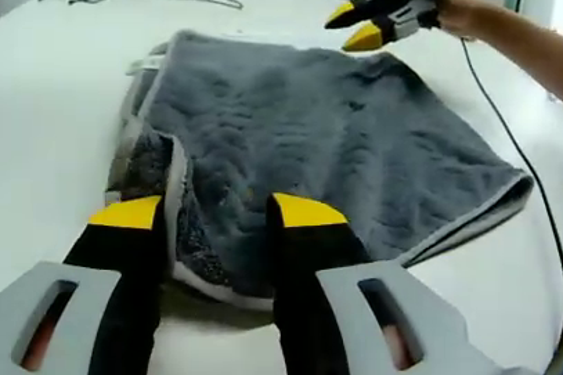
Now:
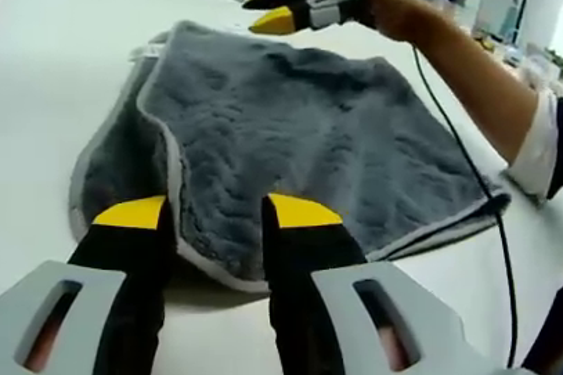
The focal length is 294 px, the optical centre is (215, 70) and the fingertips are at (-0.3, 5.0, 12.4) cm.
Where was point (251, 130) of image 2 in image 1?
[262, 137]
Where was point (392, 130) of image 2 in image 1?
[408, 126]
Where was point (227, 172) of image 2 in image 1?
[242, 183]
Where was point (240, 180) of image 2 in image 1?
[255, 191]
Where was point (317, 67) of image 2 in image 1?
[323, 67]
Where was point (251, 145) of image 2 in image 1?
[263, 153]
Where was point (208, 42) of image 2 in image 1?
[209, 50]
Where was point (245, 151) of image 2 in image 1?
[258, 159]
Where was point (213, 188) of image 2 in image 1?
[229, 201]
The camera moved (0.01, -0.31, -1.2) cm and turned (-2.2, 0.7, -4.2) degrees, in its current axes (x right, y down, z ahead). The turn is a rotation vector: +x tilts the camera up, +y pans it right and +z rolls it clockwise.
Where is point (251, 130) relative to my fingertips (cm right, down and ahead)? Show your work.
Match in image 1: (262, 137)
Lens distortion: small
Without the rotation = (262, 137) rotated by (2.2, -0.7, 4.2) degrees = (253, 128)
Shift in x = 253 − 251 = 2 px, too small to triangulate
Depth by eye ≈ 21.7 cm
Right of the camera = (x − centre x) × depth ÷ focal length = (251 − 215) × 21.7 ÷ 294 = 2.7 cm
Down from the camera = (y − centre y) × depth ÷ focal length = (130 − 70) × 21.7 ÷ 294 = 4.4 cm
From the fingertips = (right, down, depth) − fingertips = (2.7, 4.4, 21.7) − (-0.3, 5.0, 12.4) = (3.0, -0.6, 9.3) cm
Would closing now pinch that exact spot? no
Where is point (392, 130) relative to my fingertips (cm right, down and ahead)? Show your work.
Match in image 1: (408, 126)
Lens distortion: too large to triangulate
Depth by eye ≈ 24.7 cm
Right of the camera ≈ 17.3 cm
Down from the camera ≈ 5.9 cm
From the fingertips = (right, down, depth) − fingertips = (17.3, 5.9, 24.7) − (-0.3, 5.0, 12.4) = (17.6, 0.9, 12.3) cm
Would closing now pinch that exact spot? no
